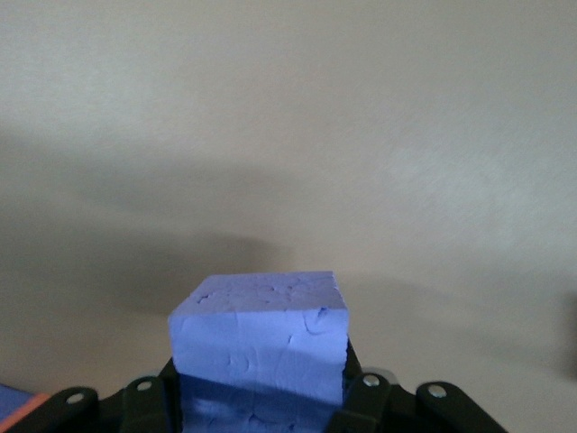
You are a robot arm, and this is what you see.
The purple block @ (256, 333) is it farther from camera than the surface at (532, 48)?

No.

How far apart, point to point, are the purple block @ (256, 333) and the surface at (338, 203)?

Approx. 5.6 in.

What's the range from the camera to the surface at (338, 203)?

Approx. 9.5 in.

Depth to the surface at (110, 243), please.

Approx. 10.1 in.

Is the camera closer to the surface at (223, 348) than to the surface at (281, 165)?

Yes.

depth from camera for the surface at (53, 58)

Approx. 9.6 in.

